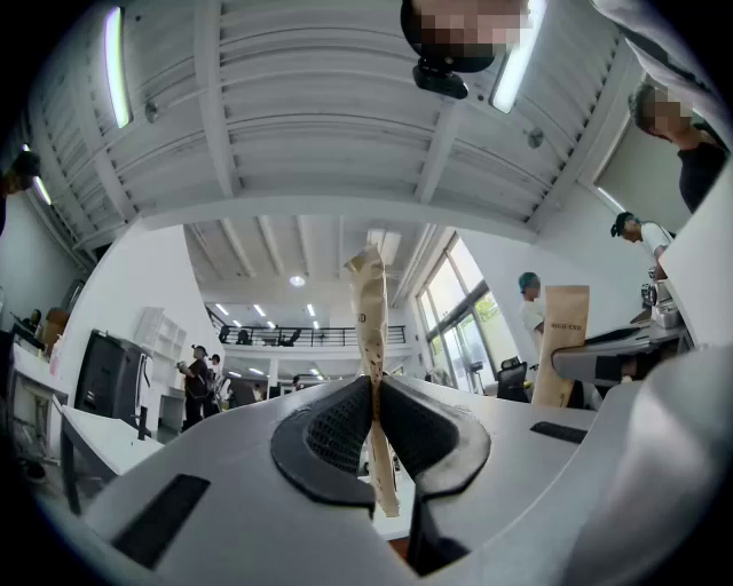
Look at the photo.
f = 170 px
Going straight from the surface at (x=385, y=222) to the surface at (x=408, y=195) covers 12.3 feet.
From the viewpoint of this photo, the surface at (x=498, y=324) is 9.5 feet away.
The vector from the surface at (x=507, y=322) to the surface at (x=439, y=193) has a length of 7.4 feet.
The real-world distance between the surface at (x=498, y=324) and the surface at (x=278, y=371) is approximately 22.8 feet.
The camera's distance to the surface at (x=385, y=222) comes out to 16.8 feet.
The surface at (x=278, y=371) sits 18.7 feet from the camera.
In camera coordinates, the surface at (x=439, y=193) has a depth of 5.2 feet.
